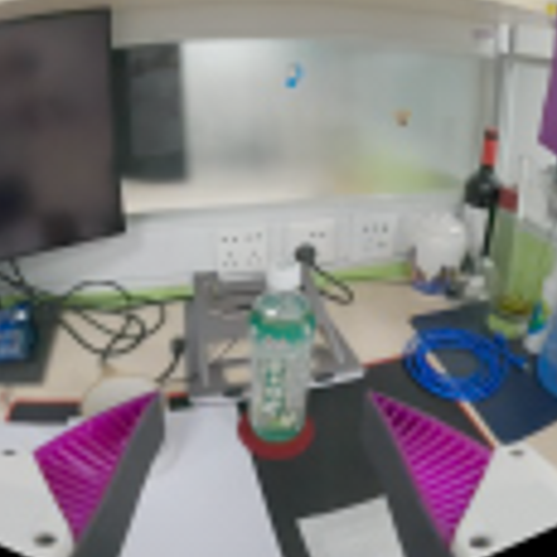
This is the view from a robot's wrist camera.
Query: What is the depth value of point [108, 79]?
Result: Depth: 18.4 inches.
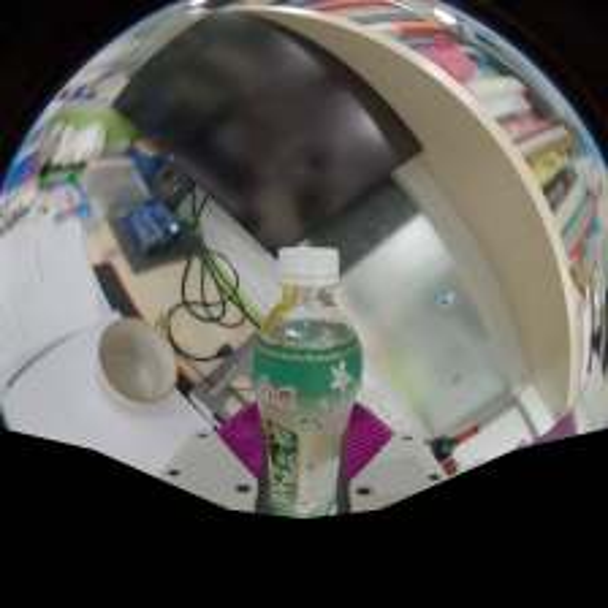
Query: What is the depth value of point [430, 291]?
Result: Depth: 16.7 inches.
